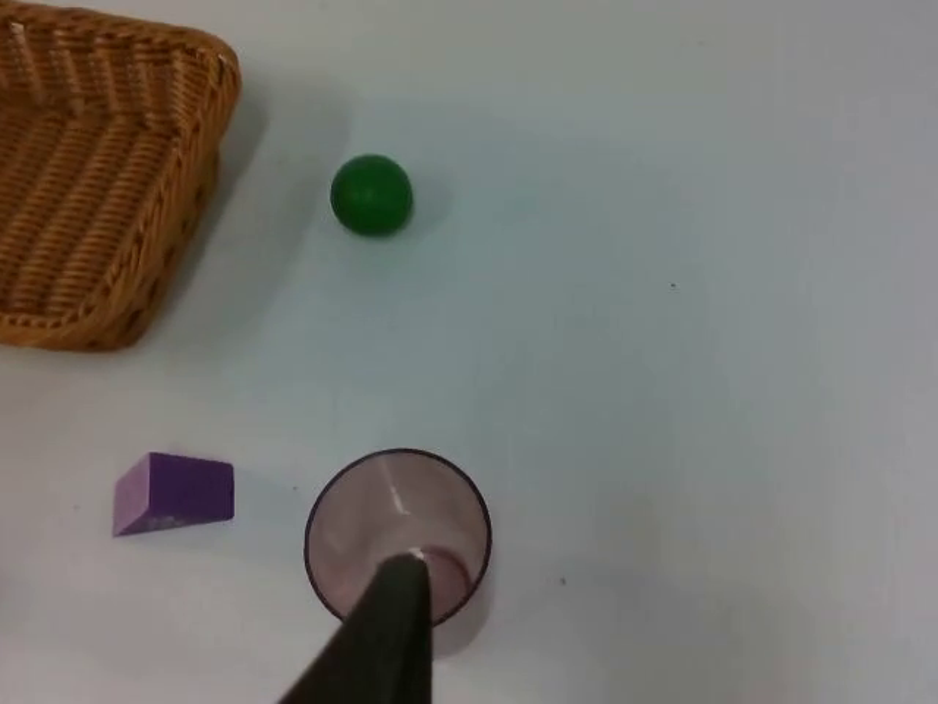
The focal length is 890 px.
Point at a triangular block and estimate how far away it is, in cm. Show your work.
Pixel: (173, 492)
Edges: (113, 497), (234, 482)
Apparent size = sqrt((234 - 113)^2 + (497 - 482)^2) = 122 px
True size ≈ 5.8 cm
Distance from the camera = focal length * true size / apparent size = 890 * 5.8 / 122 = 42.3 cm
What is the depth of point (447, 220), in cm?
50.7
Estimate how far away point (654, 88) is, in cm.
54.1
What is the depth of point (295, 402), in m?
0.461
